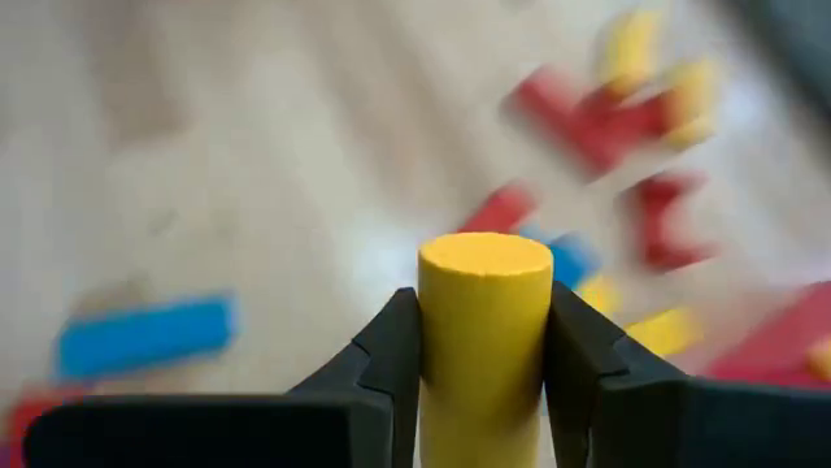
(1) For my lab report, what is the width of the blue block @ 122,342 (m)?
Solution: 0.029
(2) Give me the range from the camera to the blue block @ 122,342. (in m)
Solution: 0.202
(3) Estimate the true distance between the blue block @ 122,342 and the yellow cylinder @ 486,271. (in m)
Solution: 0.204
